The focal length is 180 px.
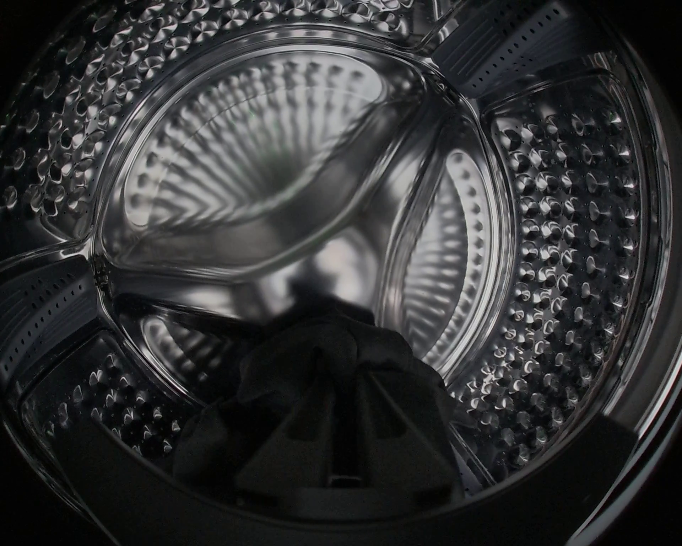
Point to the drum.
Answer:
(569, 214)

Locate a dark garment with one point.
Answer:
(285,363)

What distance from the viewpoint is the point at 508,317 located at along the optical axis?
19.3 cm
